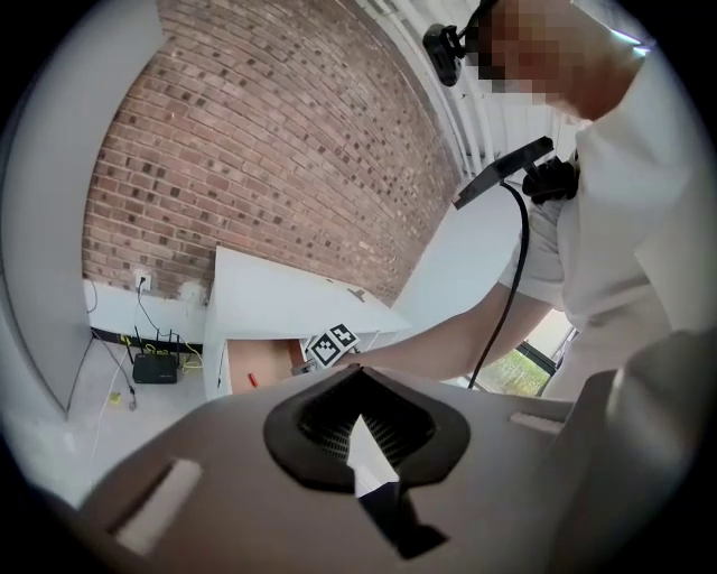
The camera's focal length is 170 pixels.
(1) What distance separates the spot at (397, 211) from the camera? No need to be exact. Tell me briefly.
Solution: 1.5 m or so.
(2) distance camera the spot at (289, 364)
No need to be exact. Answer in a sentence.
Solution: Its depth is about 0.6 m.
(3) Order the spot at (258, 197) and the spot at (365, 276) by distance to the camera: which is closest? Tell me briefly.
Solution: The spot at (258, 197), by the look of it.
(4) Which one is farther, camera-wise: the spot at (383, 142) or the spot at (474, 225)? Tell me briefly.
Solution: The spot at (474, 225), I'd say.
